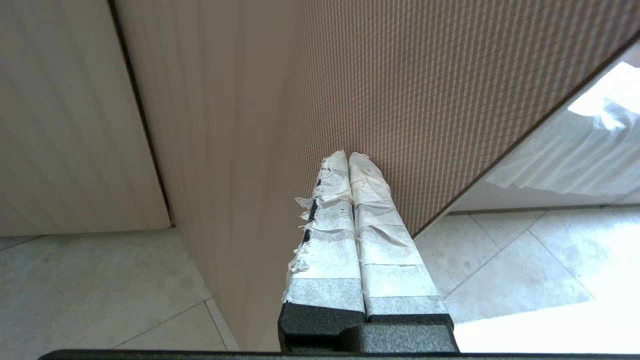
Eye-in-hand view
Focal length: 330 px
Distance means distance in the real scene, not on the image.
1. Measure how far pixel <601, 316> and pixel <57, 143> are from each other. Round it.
155 cm
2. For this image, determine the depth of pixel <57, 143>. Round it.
52 cm
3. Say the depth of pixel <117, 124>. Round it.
51 cm
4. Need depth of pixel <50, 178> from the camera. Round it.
59 cm
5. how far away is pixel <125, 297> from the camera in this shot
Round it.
77 cm
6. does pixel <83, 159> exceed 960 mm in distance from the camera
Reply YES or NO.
NO
